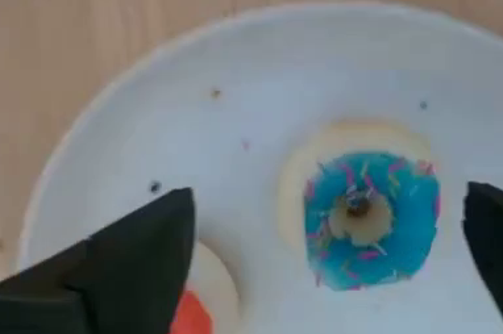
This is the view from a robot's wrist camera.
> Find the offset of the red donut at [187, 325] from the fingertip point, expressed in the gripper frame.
Travel 1.6 inches to the left, 1.8 inches down and 0.1 inches forward.
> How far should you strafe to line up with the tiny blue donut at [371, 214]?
Roughly 0.6 inches to the right.
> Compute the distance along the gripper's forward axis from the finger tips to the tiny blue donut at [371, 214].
I'd say 0.3 inches.
